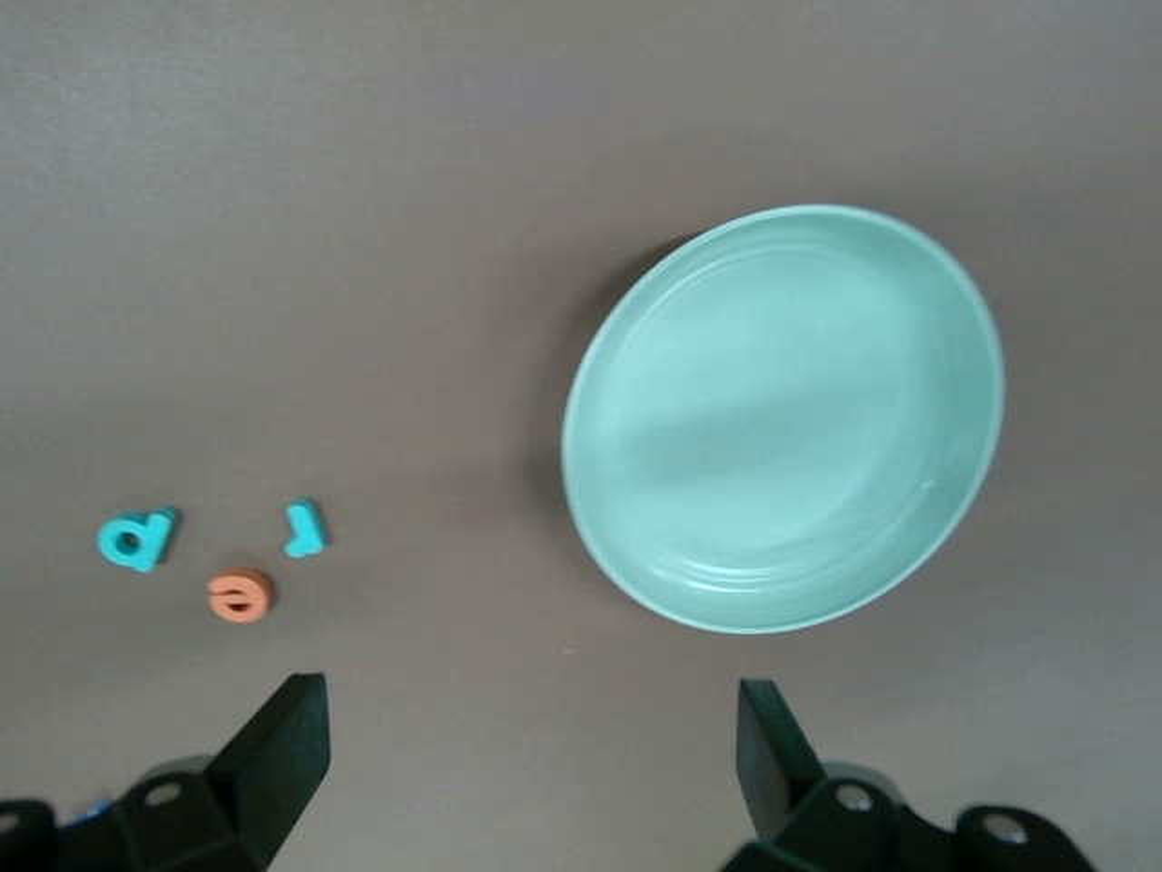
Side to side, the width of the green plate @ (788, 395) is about 20 centimetres.
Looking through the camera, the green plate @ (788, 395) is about 32 centimetres away.
